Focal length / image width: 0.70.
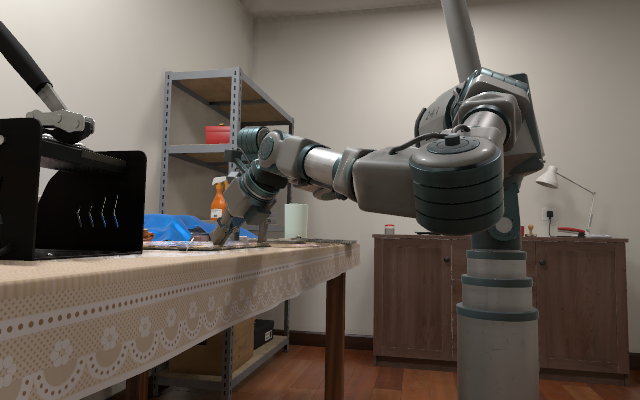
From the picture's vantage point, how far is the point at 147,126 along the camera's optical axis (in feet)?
7.047

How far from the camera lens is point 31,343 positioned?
279mm

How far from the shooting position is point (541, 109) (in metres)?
3.018

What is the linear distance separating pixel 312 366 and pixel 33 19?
220.4cm

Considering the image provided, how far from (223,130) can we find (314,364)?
4.950ft

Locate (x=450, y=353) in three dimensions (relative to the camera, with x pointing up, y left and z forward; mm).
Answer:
(-893, -759, 2634)

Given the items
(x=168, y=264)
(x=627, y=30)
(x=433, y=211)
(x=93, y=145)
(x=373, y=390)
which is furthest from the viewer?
(x=627, y=30)

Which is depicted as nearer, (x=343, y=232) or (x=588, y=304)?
(x=588, y=304)

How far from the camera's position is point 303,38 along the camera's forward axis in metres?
3.417

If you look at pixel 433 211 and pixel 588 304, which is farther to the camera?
pixel 588 304

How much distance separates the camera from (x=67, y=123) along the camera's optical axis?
0.519m

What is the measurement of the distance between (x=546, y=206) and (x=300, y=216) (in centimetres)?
194.5

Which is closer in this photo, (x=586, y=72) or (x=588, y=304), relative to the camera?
(x=588, y=304)

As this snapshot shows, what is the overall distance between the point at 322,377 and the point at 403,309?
622mm

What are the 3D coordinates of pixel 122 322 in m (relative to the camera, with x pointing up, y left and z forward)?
(-0.098, 0.157, 0.361)

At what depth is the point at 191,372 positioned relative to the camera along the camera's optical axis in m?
2.209

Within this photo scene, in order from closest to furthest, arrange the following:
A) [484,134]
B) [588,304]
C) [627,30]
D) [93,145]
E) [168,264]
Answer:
[168,264] < [484,134] < [93,145] < [588,304] < [627,30]

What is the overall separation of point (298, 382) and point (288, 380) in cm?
6.3

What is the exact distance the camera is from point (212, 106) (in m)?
2.810

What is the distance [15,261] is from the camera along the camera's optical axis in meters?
0.425

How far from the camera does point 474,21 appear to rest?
3157 millimetres

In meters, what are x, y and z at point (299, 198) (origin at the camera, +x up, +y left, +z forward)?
(0.011, 0.151, 3.326)

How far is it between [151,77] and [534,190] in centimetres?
242.8
